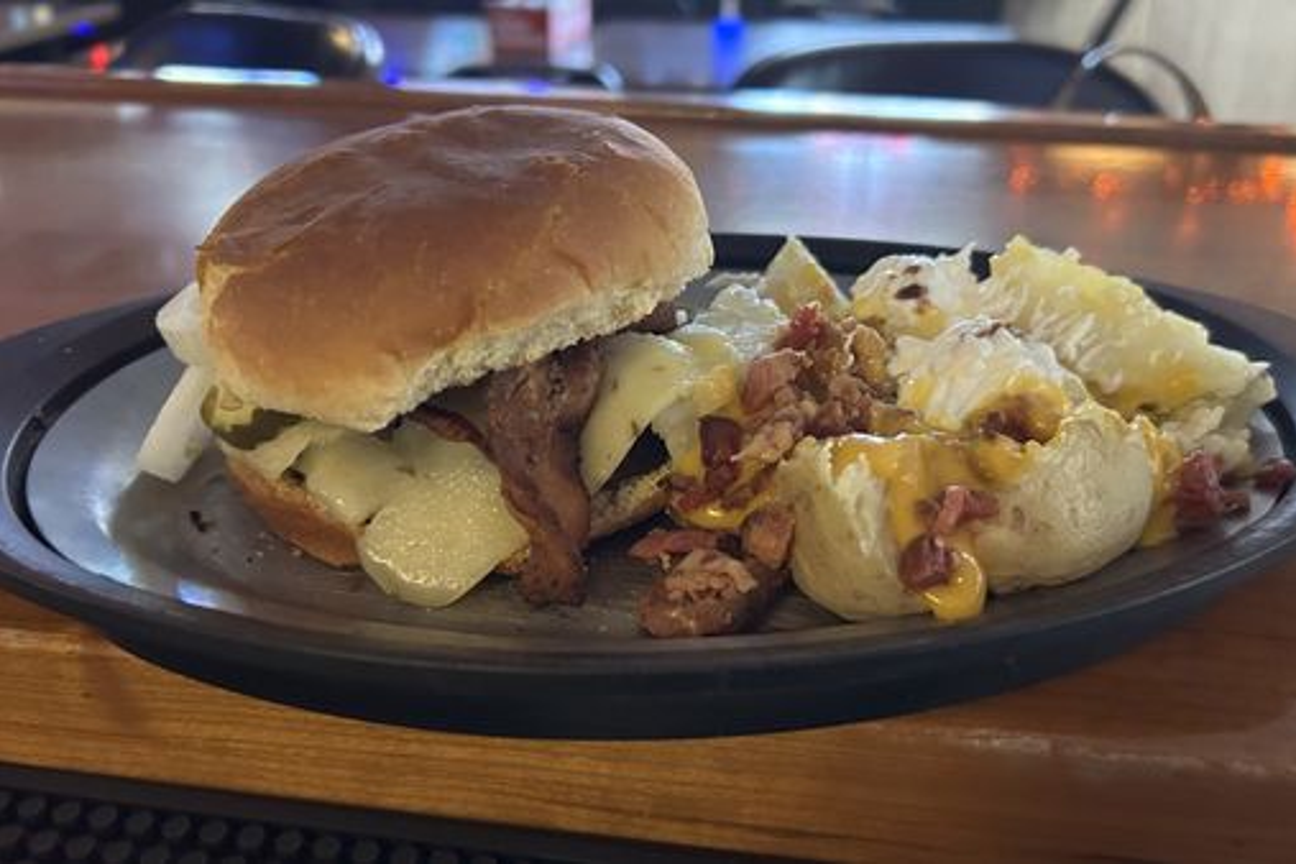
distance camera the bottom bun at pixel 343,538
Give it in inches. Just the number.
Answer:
18
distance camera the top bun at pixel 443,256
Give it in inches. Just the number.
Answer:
18
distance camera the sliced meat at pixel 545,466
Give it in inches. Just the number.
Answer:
18
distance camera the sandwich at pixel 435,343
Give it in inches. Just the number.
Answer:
18
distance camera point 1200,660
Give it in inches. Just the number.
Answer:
17
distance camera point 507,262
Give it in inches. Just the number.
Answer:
18
